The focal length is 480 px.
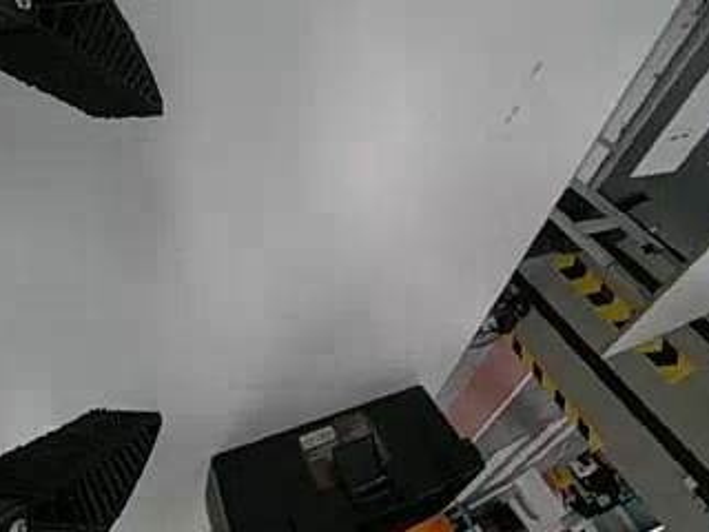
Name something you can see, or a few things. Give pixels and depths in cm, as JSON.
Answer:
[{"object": "toolbox", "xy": [340, 471], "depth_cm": 59.4}]

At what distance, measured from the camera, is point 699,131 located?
2.32 meters

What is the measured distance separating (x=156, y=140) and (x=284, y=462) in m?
0.46

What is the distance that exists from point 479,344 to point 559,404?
0.55 metres

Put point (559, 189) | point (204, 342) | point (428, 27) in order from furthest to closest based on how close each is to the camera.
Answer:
1. point (559, 189)
2. point (204, 342)
3. point (428, 27)

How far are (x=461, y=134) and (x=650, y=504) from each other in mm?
2659

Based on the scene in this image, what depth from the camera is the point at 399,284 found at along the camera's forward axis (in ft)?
1.68

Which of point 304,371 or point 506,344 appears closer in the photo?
point 304,371

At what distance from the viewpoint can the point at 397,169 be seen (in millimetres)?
385

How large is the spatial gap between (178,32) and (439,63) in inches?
6.87

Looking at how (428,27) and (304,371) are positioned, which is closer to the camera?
(428,27)

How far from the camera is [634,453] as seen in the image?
7.720 ft

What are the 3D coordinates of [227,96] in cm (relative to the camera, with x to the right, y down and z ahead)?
(-7.3, -9.7, 27.3)

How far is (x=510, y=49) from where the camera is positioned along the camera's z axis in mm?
351

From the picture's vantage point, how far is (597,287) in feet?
7.97

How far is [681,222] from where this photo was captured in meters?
3.13

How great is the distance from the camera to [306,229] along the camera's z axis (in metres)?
0.38

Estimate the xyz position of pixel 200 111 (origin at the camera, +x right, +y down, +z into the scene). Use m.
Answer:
(-0.088, -0.088, 0.272)
